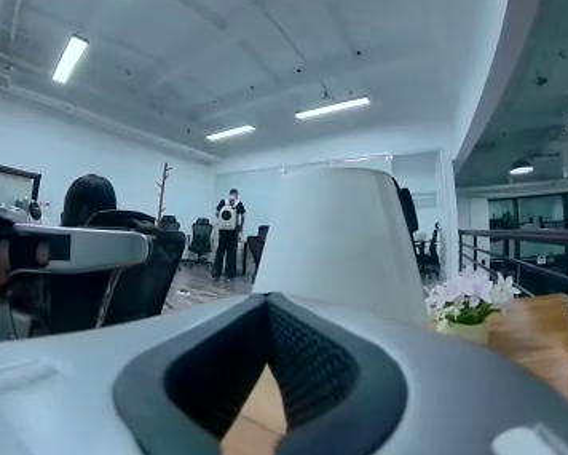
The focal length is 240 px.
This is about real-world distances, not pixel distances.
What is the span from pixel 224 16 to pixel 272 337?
11.065ft

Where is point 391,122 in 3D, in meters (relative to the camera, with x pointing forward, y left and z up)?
(3.669, -1.869, 1.723)

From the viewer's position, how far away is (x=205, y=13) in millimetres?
2091

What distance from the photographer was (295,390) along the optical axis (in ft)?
0.316

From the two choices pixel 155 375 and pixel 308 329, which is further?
pixel 308 329

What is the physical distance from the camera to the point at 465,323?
1.494ft

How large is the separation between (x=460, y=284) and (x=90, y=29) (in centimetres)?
432.8

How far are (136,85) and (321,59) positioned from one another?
3.340m

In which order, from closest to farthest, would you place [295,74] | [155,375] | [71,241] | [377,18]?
[155,375] → [71,241] → [377,18] → [295,74]

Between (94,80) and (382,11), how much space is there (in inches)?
183.41

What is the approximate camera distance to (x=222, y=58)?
2.967 m

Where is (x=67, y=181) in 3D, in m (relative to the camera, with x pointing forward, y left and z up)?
(3.071, 3.542, 0.595)

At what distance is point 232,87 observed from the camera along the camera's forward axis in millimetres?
3752

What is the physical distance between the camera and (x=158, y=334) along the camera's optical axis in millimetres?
74

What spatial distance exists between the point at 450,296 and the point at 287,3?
3060mm

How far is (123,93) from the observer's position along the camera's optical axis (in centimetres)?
344.4

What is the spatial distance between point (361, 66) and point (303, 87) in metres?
1.029

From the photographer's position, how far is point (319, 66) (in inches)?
124.27

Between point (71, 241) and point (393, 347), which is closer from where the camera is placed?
point (393, 347)

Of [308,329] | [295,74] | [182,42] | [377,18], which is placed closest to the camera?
[308,329]

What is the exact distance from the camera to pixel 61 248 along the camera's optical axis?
12.9 centimetres

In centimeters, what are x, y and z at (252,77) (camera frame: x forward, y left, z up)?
(348.5, 50.7, 248.2)
